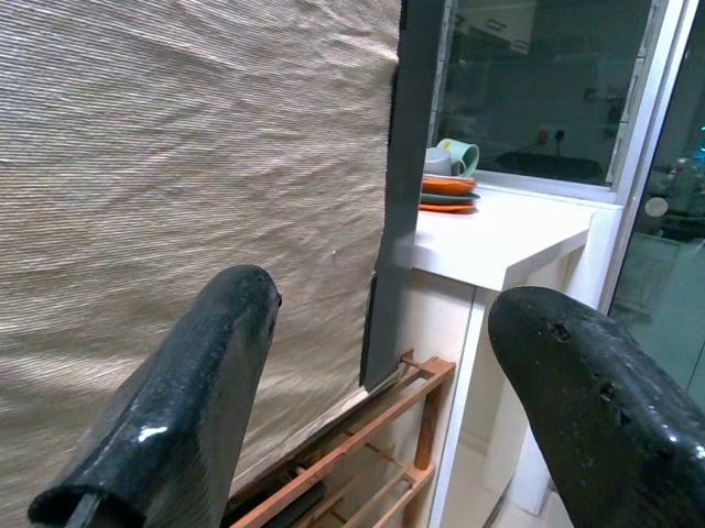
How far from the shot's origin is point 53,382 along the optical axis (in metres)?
0.222

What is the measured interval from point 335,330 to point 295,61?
0.735ft

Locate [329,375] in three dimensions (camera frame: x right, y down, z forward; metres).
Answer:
(-0.015, 0.108, 0.403)

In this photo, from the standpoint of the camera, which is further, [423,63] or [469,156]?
[469,156]

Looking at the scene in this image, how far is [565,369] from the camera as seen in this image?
0.072 m

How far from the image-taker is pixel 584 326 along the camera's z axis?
7.0cm

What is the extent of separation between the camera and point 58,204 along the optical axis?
20.8 cm

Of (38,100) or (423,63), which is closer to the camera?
(38,100)

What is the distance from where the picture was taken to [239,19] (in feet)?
0.830

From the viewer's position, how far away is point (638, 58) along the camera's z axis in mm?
866

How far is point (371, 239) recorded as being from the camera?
0.404 meters

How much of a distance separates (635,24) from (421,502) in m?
0.984

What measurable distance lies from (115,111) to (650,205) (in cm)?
110.0

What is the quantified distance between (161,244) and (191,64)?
0.330ft

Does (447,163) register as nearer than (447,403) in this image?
No

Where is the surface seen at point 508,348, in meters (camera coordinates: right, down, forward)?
(0.035, 0.019, 0.093)

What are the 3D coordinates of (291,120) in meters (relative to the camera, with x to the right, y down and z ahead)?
(-0.037, -0.095, 0.300)

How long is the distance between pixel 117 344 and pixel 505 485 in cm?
96.7

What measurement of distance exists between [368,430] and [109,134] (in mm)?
372

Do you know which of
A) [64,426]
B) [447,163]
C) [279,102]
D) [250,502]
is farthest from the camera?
[447,163]

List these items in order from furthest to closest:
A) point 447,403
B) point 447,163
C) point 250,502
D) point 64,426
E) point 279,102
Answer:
1. point 447,163
2. point 447,403
3. point 250,502
4. point 279,102
5. point 64,426

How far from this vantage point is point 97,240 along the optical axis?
0.731 feet

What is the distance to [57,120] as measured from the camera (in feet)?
0.657
